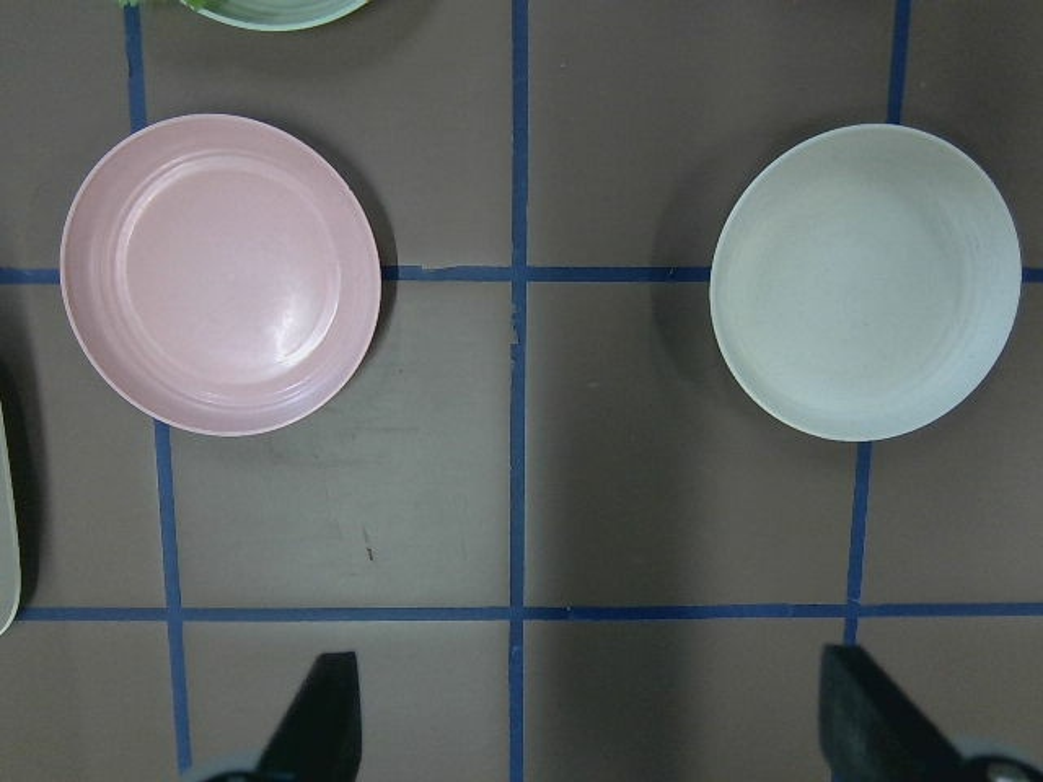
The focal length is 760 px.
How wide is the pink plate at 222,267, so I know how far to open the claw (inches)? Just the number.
7.8

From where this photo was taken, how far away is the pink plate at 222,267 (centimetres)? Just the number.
49.5

